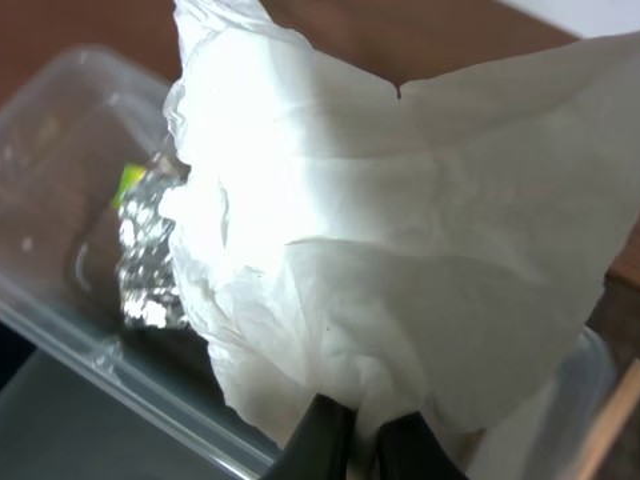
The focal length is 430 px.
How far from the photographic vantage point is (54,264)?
30.6 centimetres

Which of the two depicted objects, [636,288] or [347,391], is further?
[636,288]

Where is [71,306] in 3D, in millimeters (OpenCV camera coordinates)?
(-161, 43, 298)

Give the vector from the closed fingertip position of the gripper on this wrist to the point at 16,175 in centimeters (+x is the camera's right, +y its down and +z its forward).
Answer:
(-17.1, -6.9, 15.3)

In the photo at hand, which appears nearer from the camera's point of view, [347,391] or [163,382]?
[347,391]

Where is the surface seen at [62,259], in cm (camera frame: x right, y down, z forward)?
(-17.2, 1.3, 30.6)

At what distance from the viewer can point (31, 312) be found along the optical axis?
0.216 metres

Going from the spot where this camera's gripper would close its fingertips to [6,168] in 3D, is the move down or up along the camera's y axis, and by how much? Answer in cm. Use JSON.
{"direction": "up", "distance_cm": 7.1}

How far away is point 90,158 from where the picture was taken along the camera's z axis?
0.286 m

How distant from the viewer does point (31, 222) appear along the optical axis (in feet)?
0.993

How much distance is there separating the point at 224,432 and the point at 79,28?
0.334 m

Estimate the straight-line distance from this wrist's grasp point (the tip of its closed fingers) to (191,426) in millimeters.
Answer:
213

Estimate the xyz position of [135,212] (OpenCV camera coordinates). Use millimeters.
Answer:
(-114, -17, 282)

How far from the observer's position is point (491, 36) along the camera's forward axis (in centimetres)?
35.9

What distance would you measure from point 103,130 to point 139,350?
140 millimetres

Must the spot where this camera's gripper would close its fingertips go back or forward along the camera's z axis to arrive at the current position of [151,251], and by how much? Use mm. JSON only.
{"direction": "forward", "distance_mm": 188}

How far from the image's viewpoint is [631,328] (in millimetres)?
281

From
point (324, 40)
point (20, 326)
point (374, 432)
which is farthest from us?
point (324, 40)

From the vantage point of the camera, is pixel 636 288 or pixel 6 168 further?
pixel 636 288

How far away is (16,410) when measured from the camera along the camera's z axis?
0.281m

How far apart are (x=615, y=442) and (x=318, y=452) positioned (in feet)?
0.968

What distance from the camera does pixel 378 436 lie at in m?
0.068

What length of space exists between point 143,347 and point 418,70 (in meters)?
0.292

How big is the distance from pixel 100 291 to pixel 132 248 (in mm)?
43

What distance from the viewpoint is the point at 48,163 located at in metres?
0.262

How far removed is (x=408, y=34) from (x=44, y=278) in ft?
1.087

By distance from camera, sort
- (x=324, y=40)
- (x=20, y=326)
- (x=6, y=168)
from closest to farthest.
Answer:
1. (x=20, y=326)
2. (x=6, y=168)
3. (x=324, y=40)
